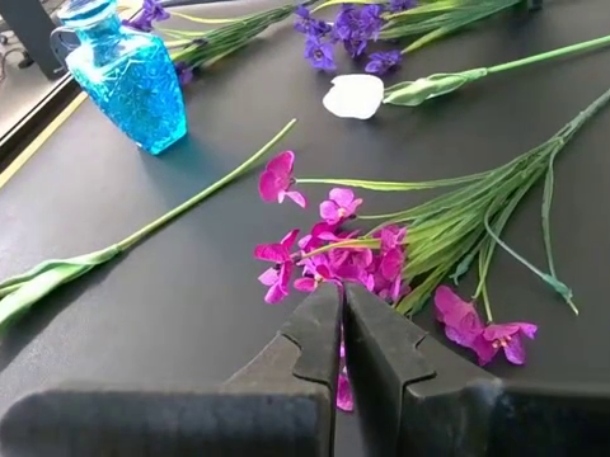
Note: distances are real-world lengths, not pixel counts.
point-to-point distance pixel (88, 293)–pixel (404, 208) - 23.6 centimeters.
pixel (404, 208) depth - 28.6 centimeters.
depth reading for pixel (549, 358) - 20.1 centimeters.
range to pixel (48, 57) - 331.6 centimeters.
depth reading for pixel (374, 339) - 7.3 centimeters.
pixel (88, 293) range from camera - 29.9 centimeters.
estimated depth of pixel (564, 118) - 31.3 centimeters.
camera range to pixel (395, 354) - 6.7 centimeters.
